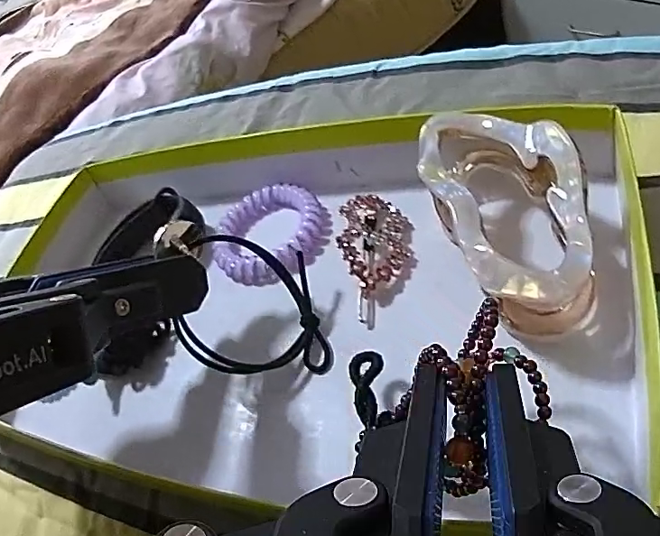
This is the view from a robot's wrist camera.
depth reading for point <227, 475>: 6.9 in
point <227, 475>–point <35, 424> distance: 4.4 in
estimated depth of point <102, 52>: 29.9 in
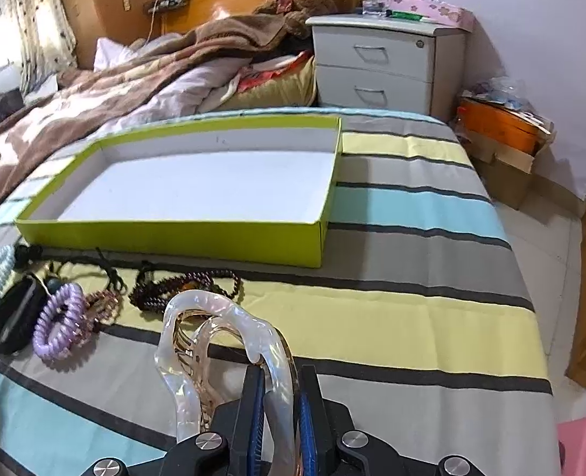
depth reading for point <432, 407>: 4.9 in
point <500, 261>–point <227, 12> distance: 75.8 in
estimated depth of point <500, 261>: 7.3 in
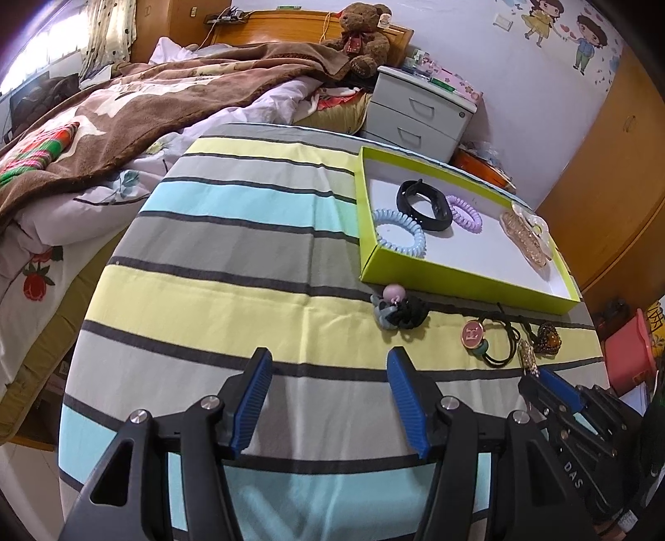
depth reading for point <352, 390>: 5.0 in
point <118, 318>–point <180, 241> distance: 2.8 in
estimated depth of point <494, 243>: 10.0 in
